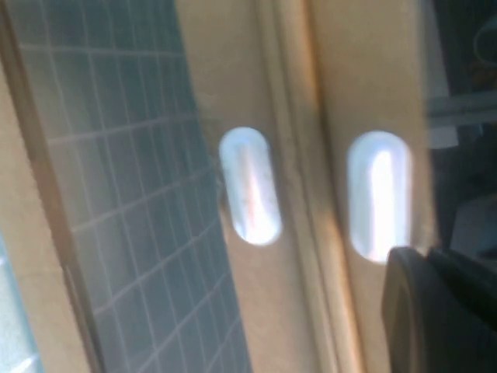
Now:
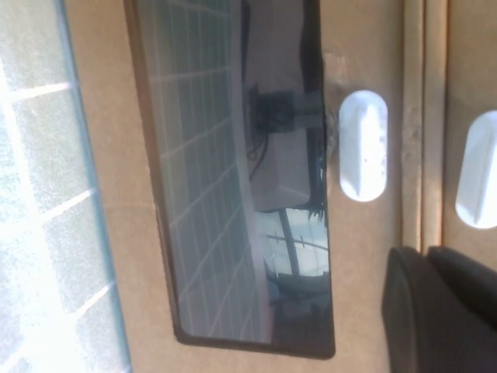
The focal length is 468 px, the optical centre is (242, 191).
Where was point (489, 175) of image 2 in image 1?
[375, 202]
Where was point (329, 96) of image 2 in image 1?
[207, 137]
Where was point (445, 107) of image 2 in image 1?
[322, 135]
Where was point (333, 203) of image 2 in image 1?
[232, 248]
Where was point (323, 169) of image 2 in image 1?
[218, 213]
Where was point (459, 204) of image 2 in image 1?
[354, 238]
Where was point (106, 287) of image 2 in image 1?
[27, 360]
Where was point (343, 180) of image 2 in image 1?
[236, 223]
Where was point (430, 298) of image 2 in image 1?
on the gripper
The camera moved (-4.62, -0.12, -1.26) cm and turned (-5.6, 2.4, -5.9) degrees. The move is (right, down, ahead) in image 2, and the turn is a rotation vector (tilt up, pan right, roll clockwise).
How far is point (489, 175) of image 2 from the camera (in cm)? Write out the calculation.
Same point in image 1: (375, 202)
Lens distortion: small
Without the rotation = (375, 202) rotated by (5.6, -2.4, 5.9) degrees = (355, 169)
Shift in x = 355 - 489 = -134 px
Pixels from centre = 355 - 242 = 113 px
Depth = (focal length * move right - pixels from centre * move ahead) / shift = (468 * (-4.62) - 113 * (-1.26)) / (-134) = (-2162.16 - (-142.38)) / (-134) = -2019.78 / (-134) = 15.1 cm
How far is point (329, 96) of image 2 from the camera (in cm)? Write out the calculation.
Same point in image 1: (207, 137)
Lens distortion: small
Without the rotation = (207, 137) rotated by (5.6, -2.4, 5.9) degrees = (195, 85)
Shift in x = 195 - 329 = -134 px
Pixels from centre = 195 - 242 = -47 px
Depth = (focal length * move right - pixels from centre * move ahead) / shift = (468 * (-4.62) - (-47) * (-1.26)) / (-134) = (-2162.16 - 59.22) / (-134) = -2221.38 / (-134) = 16.6 cm
